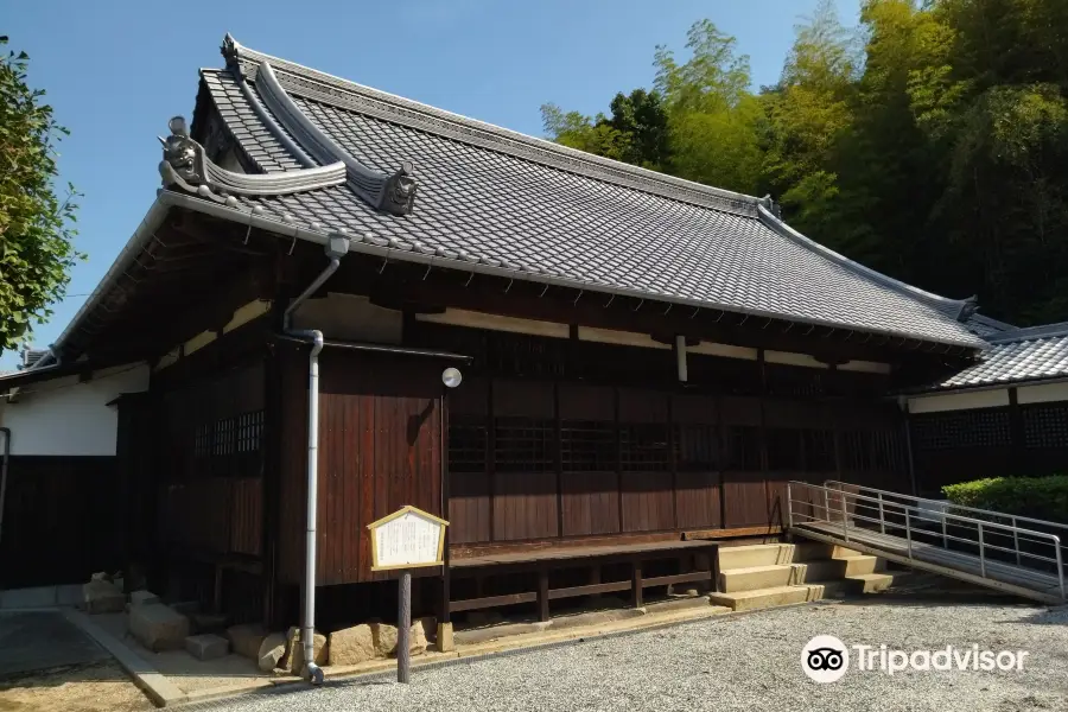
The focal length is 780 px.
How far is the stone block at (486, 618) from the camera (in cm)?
842.2
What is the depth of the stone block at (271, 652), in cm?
690.6
